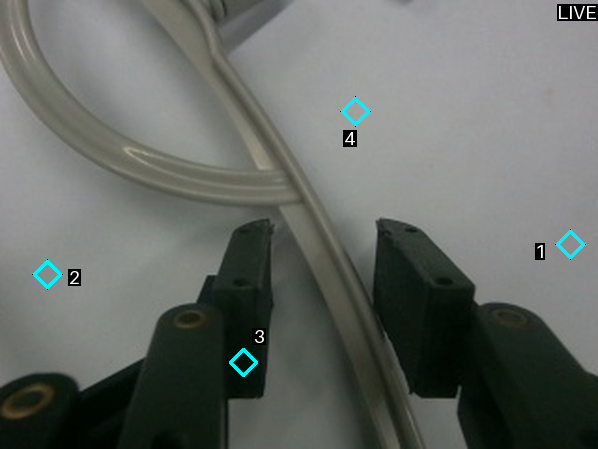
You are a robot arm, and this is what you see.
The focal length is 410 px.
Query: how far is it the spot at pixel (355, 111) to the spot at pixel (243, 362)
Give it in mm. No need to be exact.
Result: 85 millimetres.
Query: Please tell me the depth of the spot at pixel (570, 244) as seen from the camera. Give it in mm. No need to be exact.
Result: 120 millimetres.
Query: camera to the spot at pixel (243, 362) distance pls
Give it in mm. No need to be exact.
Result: 71 millimetres.
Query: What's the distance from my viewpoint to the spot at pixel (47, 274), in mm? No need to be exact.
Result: 103 millimetres.
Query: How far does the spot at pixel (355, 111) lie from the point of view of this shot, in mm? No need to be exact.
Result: 126 millimetres.
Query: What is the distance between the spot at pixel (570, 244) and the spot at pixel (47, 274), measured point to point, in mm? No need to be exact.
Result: 146 millimetres.
